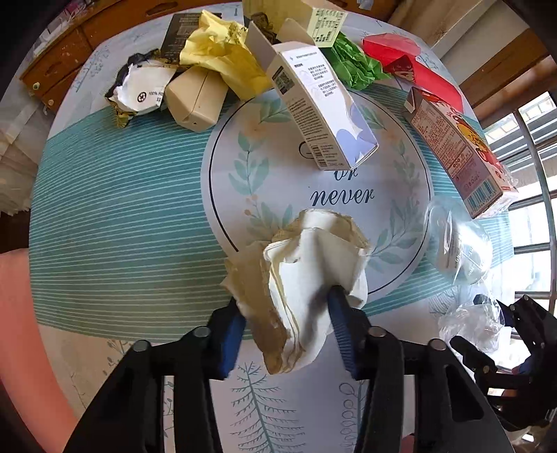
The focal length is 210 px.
* **the crumpled paper at (306, 275) depth (from camera):** 10.7 cm
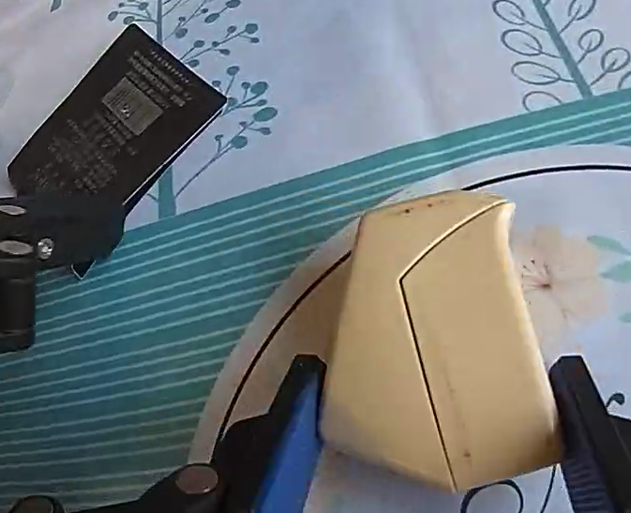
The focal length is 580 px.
* **the spot at pixel (549, 145) depth (from camera):** 14.5 cm
